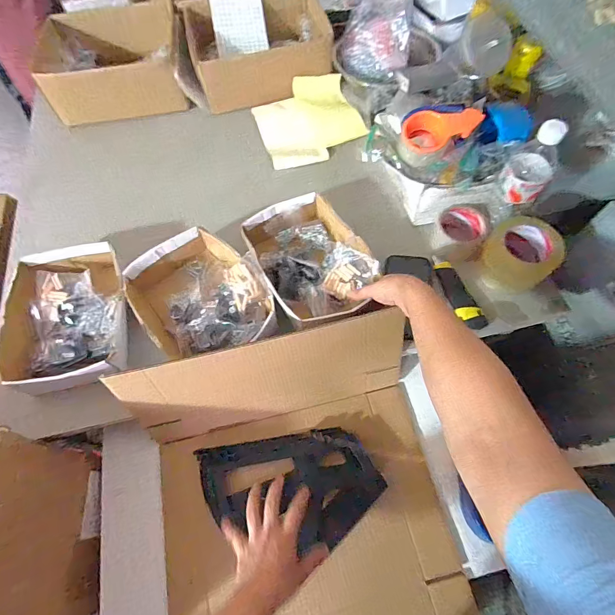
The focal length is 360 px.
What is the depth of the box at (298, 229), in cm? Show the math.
Endpoints: (284, 200), (347, 315)
Actual span ≈ 23.3 cm
Apparent span = √((347 − 284)² + (315 − 200)²) = 131 px
Depth = focal length × actual span / apparent span = 360 × 23.3 / 131 = 64.0 cm
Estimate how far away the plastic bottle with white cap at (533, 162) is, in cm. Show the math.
Endpoints: (565, 122), (504, 201)
Actual span ≈ 15.1 cm
Apparent span = √((565 − 504)² + (201 − 122)²) = 100 px
Depth = focal length × actual span / apparent span = 360 × 15.1 / 100 = 54.4 cm
